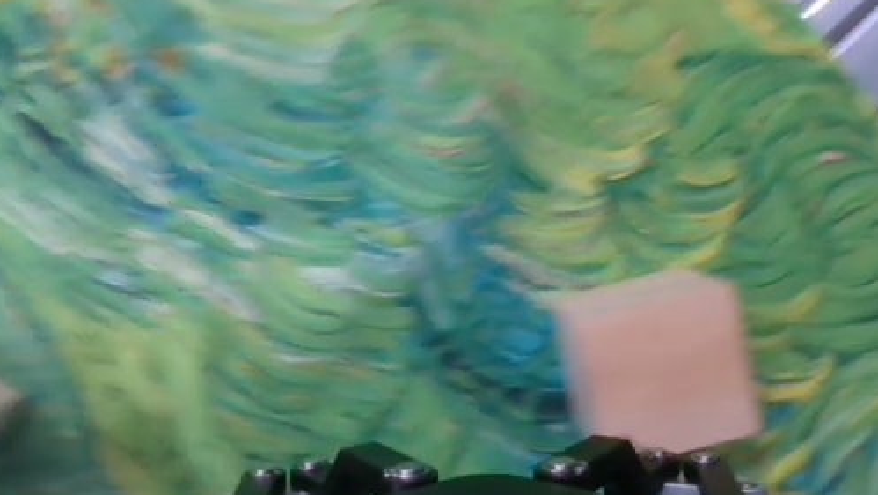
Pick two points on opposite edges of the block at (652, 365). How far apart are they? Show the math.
Actual size ≈ 6.7 cm
Edge pixels: (570, 383), (744, 346)
Size in pixels = √((744 − 570)² + (383 − 346)²) = 178 px
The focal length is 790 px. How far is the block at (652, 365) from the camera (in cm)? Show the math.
Depth = focal length × actual size / size in pixels = 790 × 6.7 / 178 = 29.7 cm
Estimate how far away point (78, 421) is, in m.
0.332
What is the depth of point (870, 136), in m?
0.359
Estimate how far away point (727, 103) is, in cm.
35.1
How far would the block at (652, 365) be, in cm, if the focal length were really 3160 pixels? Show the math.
Depth = focal length × actual size / size in pixels = 3160 × 6.7 / 178 = 118.9 cm
